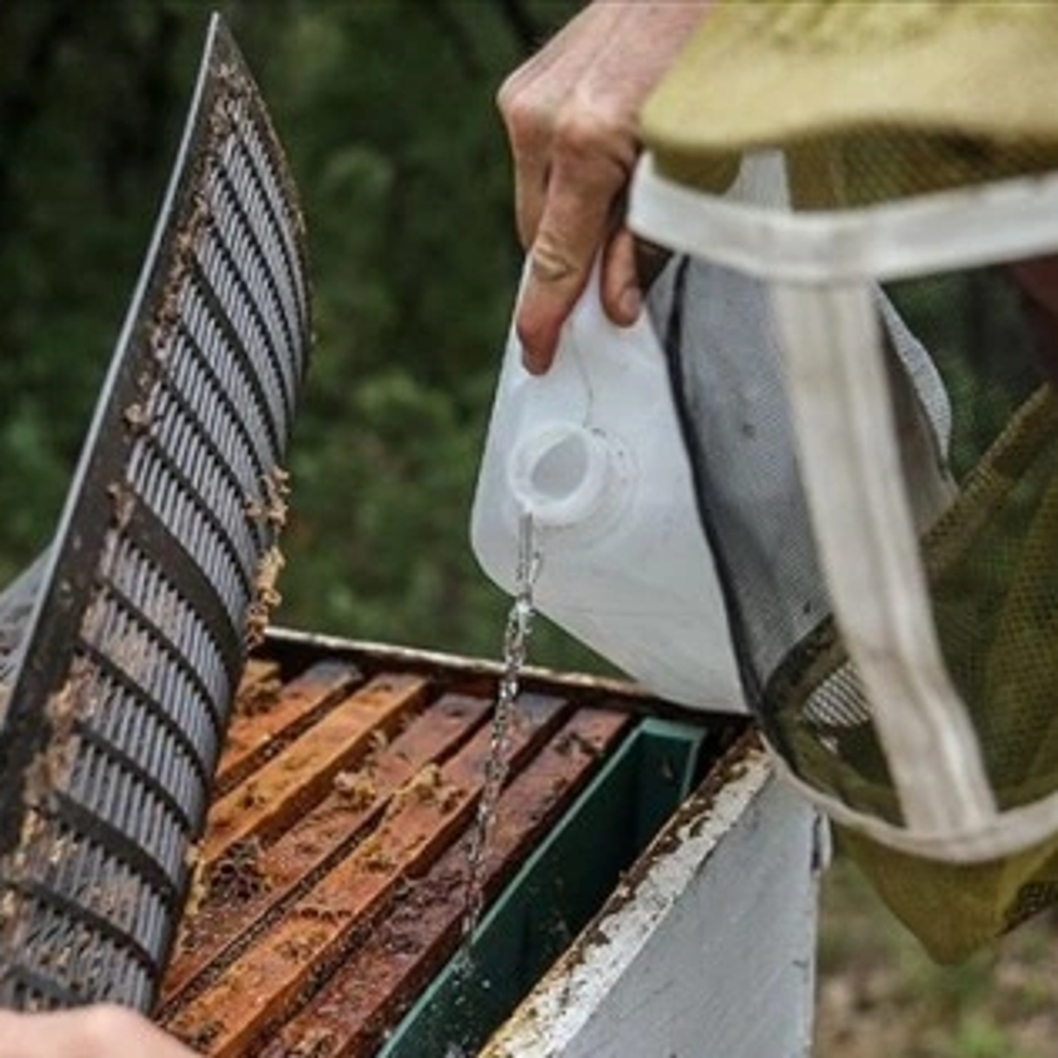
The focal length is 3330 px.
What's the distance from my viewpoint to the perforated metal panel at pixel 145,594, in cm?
The camera is 131.9 cm from the perforated metal panel at pixel 145,594.
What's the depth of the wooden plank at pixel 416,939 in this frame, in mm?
1475 mm from the camera.
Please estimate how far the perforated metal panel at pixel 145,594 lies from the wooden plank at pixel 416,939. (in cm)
That's roughly 23.9 cm.
